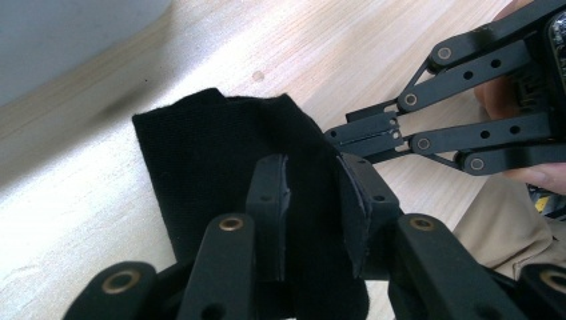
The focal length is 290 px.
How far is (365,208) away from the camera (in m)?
0.077

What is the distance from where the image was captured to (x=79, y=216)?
0.118m

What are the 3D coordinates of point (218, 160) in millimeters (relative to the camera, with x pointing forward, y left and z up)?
(110, 25, 0)

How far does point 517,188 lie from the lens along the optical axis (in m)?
0.307

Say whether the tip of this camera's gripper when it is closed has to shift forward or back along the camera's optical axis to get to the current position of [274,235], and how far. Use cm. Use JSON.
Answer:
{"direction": "back", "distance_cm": 3.9}

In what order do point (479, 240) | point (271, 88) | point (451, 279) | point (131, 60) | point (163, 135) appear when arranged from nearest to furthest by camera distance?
point (451, 279) → point (163, 135) → point (131, 60) → point (271, 88) → point (479, 240)

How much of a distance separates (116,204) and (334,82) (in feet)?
0.422

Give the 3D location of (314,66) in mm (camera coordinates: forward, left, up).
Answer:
(165, -18, 54)

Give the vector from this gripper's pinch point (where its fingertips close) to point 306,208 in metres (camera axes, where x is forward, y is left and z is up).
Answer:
(-0.016, 0.002, -0.009)

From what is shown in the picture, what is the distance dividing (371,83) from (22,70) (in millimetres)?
165

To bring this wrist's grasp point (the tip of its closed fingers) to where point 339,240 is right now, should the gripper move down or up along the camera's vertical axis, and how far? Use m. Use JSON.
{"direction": "down", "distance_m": 0.019}

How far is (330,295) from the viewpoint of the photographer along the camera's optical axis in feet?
0.299

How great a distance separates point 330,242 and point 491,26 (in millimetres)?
97

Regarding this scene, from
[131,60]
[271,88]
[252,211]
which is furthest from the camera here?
[271,88]

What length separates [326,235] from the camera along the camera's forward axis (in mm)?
95

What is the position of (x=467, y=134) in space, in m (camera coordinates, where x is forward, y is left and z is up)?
(0.110, -0.071, 0.010)

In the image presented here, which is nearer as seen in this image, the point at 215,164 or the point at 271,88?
the point at 215,164

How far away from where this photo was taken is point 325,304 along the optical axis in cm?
9.1

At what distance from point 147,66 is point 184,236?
0.080 metres

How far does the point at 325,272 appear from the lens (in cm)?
9.2

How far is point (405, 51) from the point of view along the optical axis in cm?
19.1

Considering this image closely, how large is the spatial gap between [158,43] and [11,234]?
0.098 m

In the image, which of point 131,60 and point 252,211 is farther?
point 131,60

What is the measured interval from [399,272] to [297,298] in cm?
3.6

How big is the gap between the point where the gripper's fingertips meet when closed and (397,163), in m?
0.086

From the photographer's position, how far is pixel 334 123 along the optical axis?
0.549 ft
